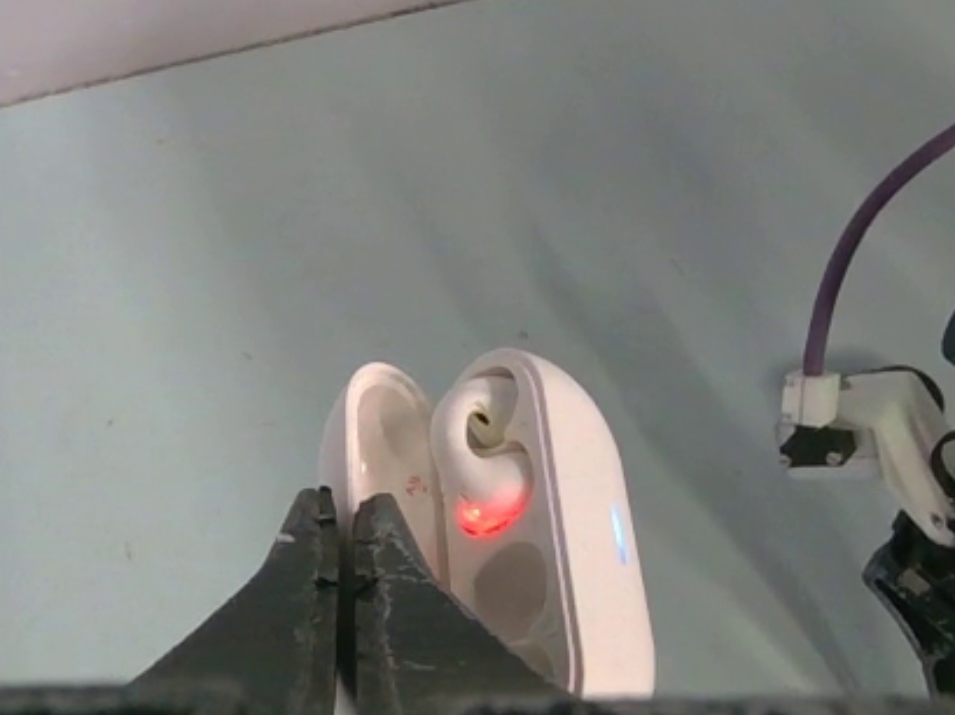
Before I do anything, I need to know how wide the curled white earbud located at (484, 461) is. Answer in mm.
approx. 13 millimeters
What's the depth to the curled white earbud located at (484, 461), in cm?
approx. 14.9 centimeters
